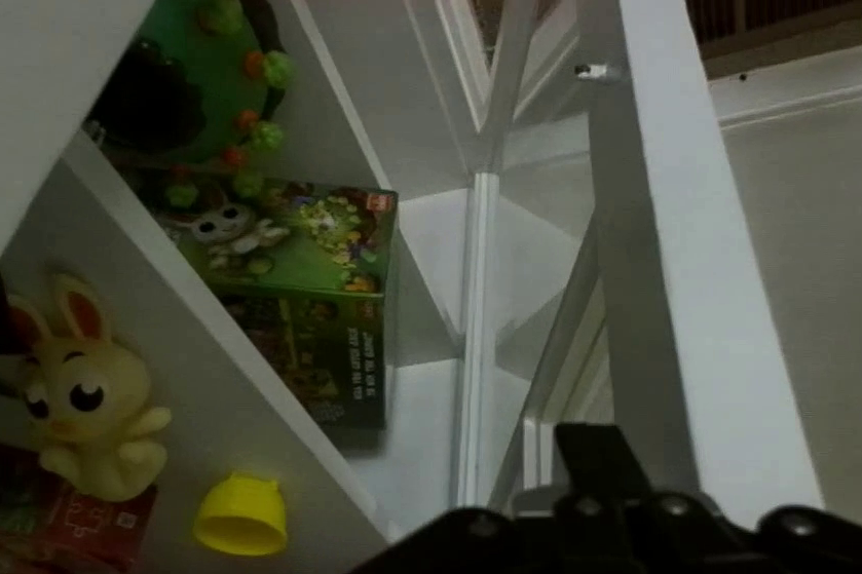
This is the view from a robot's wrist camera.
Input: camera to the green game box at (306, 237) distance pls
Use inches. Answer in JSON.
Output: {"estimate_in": 23.4}
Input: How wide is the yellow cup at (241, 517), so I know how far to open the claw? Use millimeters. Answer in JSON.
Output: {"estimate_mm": 52}
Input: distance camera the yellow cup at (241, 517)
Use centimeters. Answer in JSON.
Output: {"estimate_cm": 44.6}
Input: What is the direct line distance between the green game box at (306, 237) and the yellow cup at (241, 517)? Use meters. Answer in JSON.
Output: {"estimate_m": 0.243}
